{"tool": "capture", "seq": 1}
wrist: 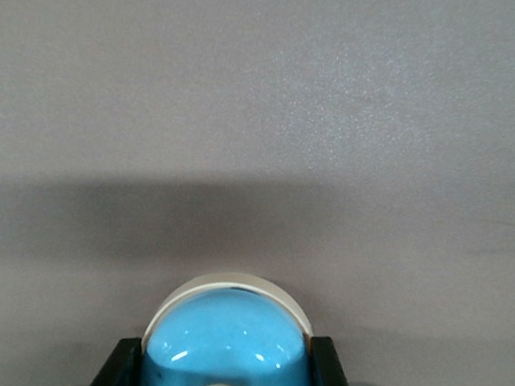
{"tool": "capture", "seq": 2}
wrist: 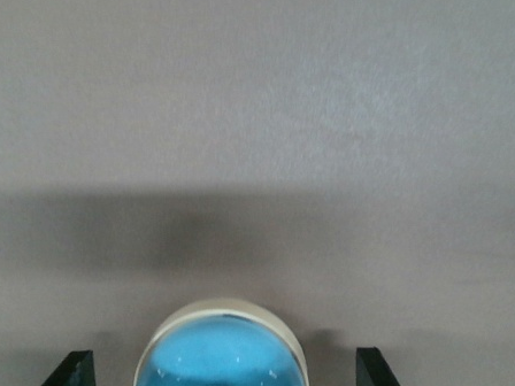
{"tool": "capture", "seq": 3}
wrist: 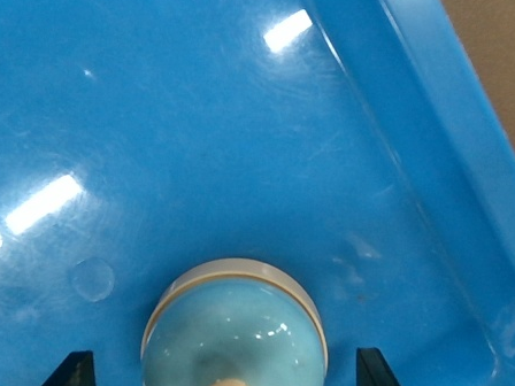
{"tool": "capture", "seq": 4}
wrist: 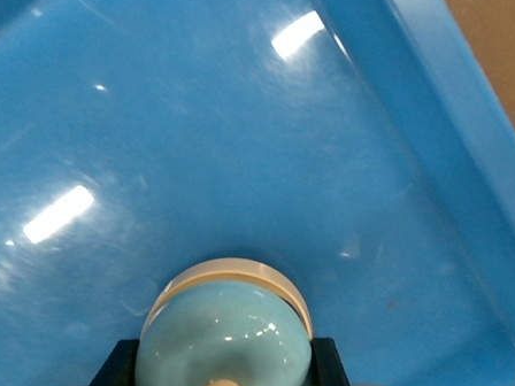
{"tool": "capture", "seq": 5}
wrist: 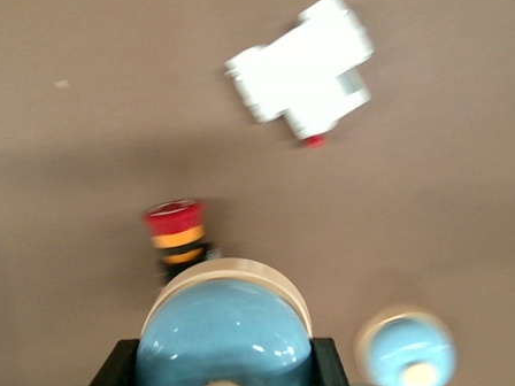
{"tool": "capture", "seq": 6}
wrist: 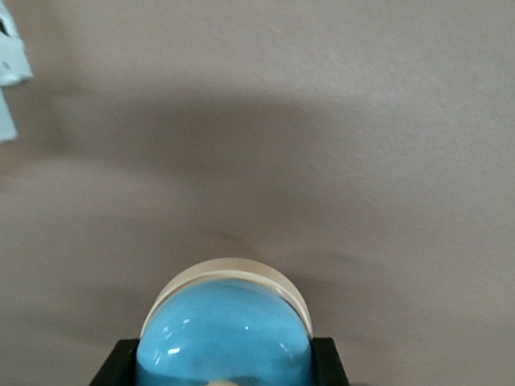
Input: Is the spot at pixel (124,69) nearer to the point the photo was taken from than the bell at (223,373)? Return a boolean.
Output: False
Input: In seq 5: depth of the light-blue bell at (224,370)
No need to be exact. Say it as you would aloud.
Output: One hundred twenty-four millimetres.
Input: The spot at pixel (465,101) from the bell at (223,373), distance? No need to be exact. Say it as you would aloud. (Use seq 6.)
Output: One hundred forty-three millimetres.
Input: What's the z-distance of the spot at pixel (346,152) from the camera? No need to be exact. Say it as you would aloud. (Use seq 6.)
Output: One hundred ninety millimetres.
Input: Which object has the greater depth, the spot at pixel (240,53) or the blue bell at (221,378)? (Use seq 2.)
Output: The spot at pixel (240,53).
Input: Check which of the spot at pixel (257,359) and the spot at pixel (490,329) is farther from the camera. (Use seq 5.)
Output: The spot at pixel (490,329).
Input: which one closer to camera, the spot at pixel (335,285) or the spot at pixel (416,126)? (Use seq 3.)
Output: The spot at pixel (416,126).
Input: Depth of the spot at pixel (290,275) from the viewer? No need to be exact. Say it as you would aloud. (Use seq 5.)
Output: Three hundred thirty-two millimetres.
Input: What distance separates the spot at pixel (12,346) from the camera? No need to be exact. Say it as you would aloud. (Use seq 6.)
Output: Two hundred seventeen millimetres.
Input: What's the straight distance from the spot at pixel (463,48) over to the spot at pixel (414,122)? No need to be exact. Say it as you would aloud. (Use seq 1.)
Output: Thirty millimetres.
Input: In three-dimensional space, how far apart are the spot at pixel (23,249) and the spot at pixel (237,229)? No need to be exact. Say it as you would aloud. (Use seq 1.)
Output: Eighty millimetres.
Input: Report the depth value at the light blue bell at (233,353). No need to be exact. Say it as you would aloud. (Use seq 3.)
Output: One hundred twenty-seven millimetres.
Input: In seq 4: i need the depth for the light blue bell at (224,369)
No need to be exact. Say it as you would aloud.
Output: One hundred twenty-five millimetres.
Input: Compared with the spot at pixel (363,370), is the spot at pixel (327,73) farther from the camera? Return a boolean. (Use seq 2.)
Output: True
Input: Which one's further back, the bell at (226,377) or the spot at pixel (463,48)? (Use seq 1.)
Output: The spot at pixel (463,48).
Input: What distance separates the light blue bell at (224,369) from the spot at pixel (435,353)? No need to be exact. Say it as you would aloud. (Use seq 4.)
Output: Ninety-five millimetres.
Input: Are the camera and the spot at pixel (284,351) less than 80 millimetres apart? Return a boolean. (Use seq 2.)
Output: False
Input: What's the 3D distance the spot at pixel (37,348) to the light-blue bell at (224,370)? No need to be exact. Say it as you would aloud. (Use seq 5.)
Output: Two hundred eighty-five millimetres.
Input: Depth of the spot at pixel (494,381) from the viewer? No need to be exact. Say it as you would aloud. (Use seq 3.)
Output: One hundred sixty millimetres.
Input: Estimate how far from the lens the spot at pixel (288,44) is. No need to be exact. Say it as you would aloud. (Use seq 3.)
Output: One hundred forty-nine millimetres.
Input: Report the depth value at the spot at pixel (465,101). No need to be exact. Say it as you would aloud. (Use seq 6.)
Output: One hundred eighty-three millimetres.
